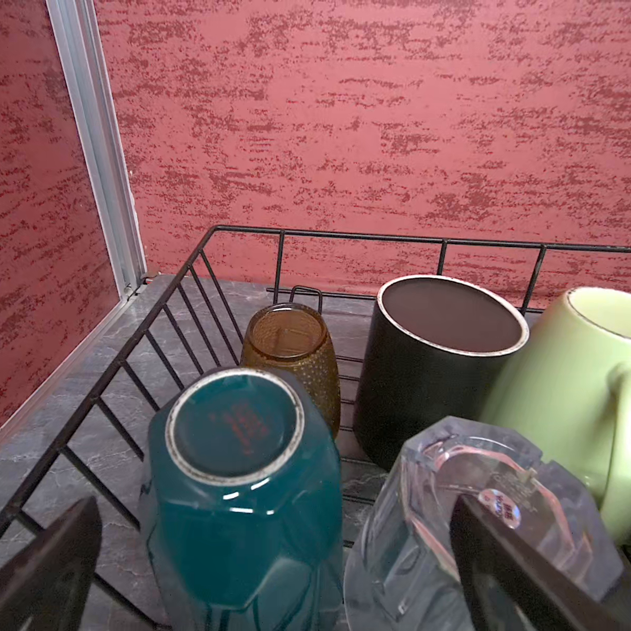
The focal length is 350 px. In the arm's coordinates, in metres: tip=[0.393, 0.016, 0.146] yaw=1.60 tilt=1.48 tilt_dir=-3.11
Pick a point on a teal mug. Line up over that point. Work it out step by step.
Teal mug: at (237, 481)
Spot straight below the gripper: (274, 528)
Gap right in the image ≈ -0.011 m
Gap up in the image ≈ 0.008 m
Image right, in the arm's axes = (cos(yaw), sin(yaw)) = (cos(1.60), sin(1.60)) = (-0.029, 1.000)
Image up, in the arm's axes = (-sin(yaw), cos(yaw)) = (-1.000, -0.029)
Move = gap right × image right + gap up × image up = -0.011 × (-0.029, 1.000) + 0.008 × (-1.000, -0.029) = (-0.008, -0.011) m
New position = tip + move = (0.393, 0.016) + (-0.008, -0.011) = (0.385, 0.005) m
Distance to move = √((-0.008)² + (-0.011)²) = 0.014 m
Lined up already (within 0.02 m)? 0.014 < 0.02, so yes
